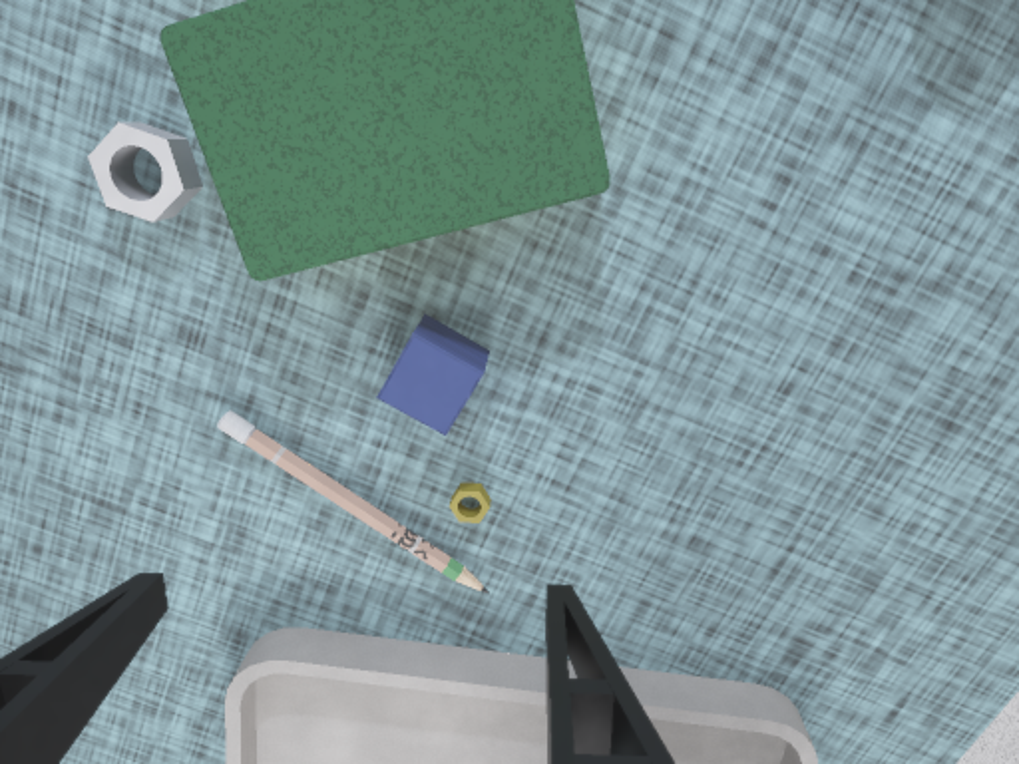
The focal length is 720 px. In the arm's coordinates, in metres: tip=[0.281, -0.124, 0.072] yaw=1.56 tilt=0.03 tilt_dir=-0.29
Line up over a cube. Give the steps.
Cube: at (434, 375)
Spot straight below the gripper: (440, 381)
Error right in the picture ~ -0.001 m
Error up in the picture ~ 0.002 m
Picture right, in the arm's axes = (cos(yaw), sin(yaw)) = (cos(1.56), sin(1.56)) = (0.011, 1.000)
Picture up, in the arm's axes = (-sin(yaw), cos(yaw)) = (-1.000, 0.011)
Move = error right * picture right + error up * picture up = -0.001 * (0.011, 1.000) + 0.002 * (-1.000, 0.011) = (-0.002, -0.001) m
Goal = tip + move = (0.281, -0.124) + (-0.002, -0.001) = (0.279, -0.125) m
Distance to move = sqrt((-0.002)**2 + (-0.001)**2) = 0.002 m
Lined up to begin with (within 0.02 m)? 0.002 < 0.02, so yes
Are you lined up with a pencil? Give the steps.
Pencil: at (345, 498)
Spot straight below the gripper: (440, 381)
Error right in the picture ~ -0.038 m
Error up in the picture ~ -0.052 m
Picture right, in the arm's axes = (cos(yaw), sin(yaw)) = (cos(1.56), sin(1.56)) = (0.011, 1.000)
Picture up, in the arm's axes = (-sin(yaw), cos(yaw)) = (-1.000, 0.011)
Move = error right * picture right + error up * picture up = -0.038 * (0.011, 1.000) + (-0.052) * (-1.000, 0.011) = (0.052, -0.039) m
Goal = tip + move = (0.281, -0.124) + (0.052, -0.039) = (0.333, -0.163) m
Distance to move = sqrt(0.052**2 + (-0.039)**2) = 0.065 m
Lined up (within 0.02 m)? 0.065 >= 0.02, so no
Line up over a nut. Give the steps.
Nut: at (470, 512)
Spot straight below the gripper: (440, 381)
Error right in the picture ~ 0.007 m
Error up in the picture ~ -0.059 m
Picture right, in the arm's axes = (cos(yaw), sin(yaw)) = (cos(1.56), sin(1.56)) = (0.011, 1.000)
Picture up, in the arm's axes = (-sin(yaw), cos(yaw)) = (-1.000, 0.011)
Move = error right * picture right + error up * picture up = 0.007 * (0.011, 1.000) + (-0.059) * (-1.000, 0.011) = (0.059, 0.006) m
Goal = tip + move = (0.281, -0.124) + (0.059, 0.006) = (0.340, -0.118) m
Distance to move = sqrt(0.059**2 + 0.006**2) = 0.059 m
Lined up to begin with (within 0.02 m)? 0.059 >= 0.02, so no
